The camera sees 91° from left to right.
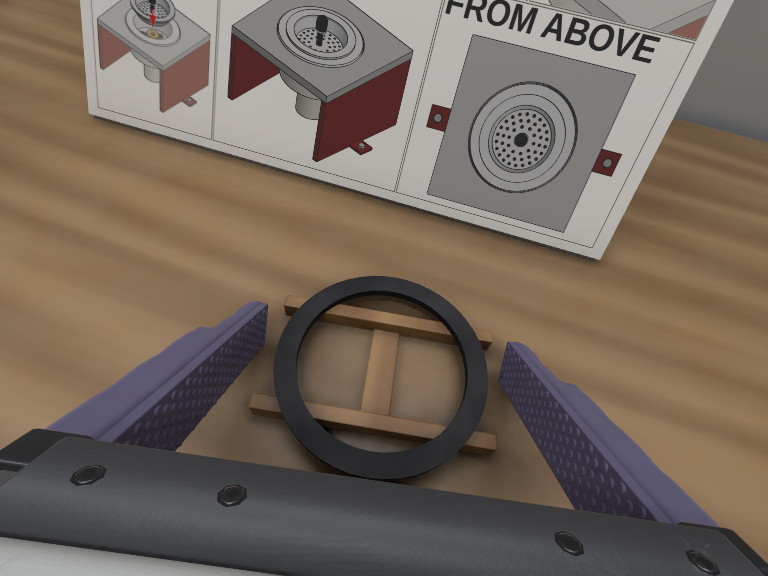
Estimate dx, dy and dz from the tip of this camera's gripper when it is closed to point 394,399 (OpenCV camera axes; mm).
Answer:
(5, 31, 1)

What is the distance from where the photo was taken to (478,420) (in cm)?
18.9

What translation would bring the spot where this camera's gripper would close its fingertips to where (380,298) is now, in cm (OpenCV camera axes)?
(-0.3, -2.3, 3.9)

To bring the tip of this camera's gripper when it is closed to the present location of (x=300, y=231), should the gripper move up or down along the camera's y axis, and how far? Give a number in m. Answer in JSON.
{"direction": "up", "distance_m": 0.070}

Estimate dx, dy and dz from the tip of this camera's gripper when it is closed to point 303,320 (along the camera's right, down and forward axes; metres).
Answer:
(-0.045, -0.012, 0.004)

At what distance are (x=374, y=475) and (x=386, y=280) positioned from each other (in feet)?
0.356

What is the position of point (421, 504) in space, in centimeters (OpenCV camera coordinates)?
(0.7, 3.9, 6.9)

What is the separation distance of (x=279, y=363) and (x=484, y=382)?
0.352 feet

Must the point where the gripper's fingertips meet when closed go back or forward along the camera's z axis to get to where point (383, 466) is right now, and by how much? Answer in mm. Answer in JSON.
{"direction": "back", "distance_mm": 35}

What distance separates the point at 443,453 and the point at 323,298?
0.104 m

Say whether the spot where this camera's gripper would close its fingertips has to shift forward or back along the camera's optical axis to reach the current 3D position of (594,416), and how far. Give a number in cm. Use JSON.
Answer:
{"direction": "back", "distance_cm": 7.0}

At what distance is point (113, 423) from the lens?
0.092 metres

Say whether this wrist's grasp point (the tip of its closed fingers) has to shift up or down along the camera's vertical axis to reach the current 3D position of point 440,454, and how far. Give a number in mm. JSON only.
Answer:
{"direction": "down", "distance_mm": 48}

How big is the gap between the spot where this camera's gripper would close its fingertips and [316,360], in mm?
42

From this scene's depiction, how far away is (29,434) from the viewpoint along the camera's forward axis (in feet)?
0.271

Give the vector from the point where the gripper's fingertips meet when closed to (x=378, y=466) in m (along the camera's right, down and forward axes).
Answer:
(-0.003, 0.051, -0.035)

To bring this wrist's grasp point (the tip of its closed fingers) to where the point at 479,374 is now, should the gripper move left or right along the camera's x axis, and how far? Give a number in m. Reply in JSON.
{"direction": "right", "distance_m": 0.050}

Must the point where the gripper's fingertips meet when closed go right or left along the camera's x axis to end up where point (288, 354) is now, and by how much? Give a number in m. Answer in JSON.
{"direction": "left", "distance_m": 0.050}

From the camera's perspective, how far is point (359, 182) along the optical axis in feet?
0.955

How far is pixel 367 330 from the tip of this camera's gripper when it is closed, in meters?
0.027
